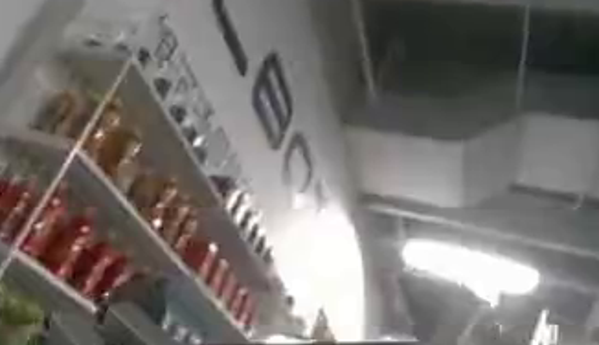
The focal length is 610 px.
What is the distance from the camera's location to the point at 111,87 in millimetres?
1747

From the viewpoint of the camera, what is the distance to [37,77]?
1811 millimetres

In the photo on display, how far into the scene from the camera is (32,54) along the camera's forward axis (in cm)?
180.7

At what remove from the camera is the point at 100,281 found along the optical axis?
201.2 cm

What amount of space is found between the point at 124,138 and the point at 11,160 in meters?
0.341

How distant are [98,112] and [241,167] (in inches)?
77.07

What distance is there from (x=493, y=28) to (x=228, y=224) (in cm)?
322.9

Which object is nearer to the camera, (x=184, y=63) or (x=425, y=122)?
(x=184, y=63)

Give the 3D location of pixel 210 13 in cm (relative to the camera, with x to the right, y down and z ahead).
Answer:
(-43.5, -76.7, 289.3)

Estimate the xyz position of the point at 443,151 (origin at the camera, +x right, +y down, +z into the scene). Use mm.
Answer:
(1208, -183, 5232)

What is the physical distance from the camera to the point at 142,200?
2.217 meters

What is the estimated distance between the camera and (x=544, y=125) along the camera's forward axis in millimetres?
5207

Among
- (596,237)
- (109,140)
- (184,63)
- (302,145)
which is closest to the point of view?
(109,140)

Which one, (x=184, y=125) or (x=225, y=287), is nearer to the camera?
(x=184, y=125)

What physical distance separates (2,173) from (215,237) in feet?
4.215

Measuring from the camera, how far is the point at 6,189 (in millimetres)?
1674

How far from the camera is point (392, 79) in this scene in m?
5.594

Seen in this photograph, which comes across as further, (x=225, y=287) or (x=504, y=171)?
(x=504, y=171)

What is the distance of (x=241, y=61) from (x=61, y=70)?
154.4cm

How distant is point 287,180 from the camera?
439.8cm

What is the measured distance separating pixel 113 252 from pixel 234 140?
4.805 feet

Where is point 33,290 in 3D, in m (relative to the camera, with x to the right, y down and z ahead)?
(-0.763, 0.339, 1.712)

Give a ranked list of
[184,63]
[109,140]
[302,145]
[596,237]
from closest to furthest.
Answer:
1. [109,140]
2. [184,63]
3. [302,145]
4. [596,237]
